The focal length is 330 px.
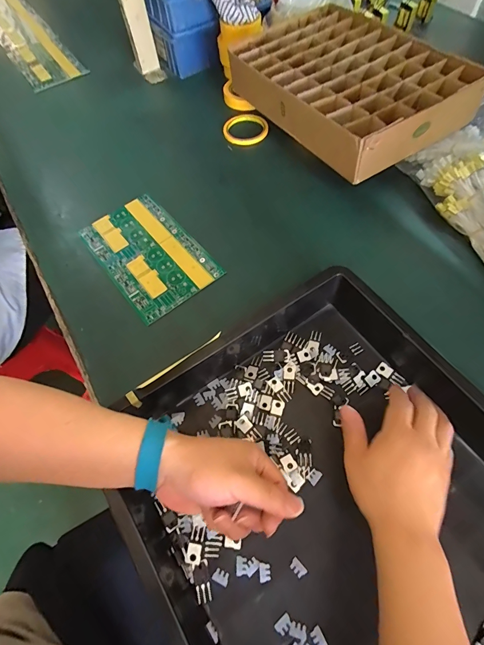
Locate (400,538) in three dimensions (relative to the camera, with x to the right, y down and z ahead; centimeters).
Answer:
(12.6, 17.1, 26.3)

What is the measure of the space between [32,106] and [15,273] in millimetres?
468

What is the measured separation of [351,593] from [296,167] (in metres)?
0.632

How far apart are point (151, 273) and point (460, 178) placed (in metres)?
0.503

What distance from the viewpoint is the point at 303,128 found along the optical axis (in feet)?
1.809

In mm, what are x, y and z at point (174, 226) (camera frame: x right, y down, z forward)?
(-119, -170, 582)

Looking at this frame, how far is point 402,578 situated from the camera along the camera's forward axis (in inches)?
9.69

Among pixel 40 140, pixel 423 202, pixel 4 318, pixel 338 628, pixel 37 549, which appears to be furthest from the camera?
pixel 40 140

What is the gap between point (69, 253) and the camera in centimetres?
55.9

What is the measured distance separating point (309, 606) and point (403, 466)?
0.172 meters

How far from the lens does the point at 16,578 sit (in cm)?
44.9

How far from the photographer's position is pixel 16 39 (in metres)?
1.017

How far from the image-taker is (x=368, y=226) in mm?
559

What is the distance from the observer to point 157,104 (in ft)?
2.458

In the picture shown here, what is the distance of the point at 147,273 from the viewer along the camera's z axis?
0.531 metres

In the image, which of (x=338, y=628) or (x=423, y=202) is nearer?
(x=338, y=628)

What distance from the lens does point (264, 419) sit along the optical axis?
1.331ft

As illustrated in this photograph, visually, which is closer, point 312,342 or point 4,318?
point 312,342

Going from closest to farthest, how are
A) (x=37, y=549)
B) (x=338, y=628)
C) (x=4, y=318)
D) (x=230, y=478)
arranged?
(x=230, y=478)
(x=338, y=628)
(x=37, y=549)
(x=4, y=318)

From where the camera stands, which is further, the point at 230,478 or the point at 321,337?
the point at 321,337

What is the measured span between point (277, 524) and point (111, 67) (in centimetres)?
106.1

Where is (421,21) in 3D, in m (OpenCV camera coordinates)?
(0.471, -0.791, 0.869)

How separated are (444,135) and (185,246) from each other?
1.559 ft
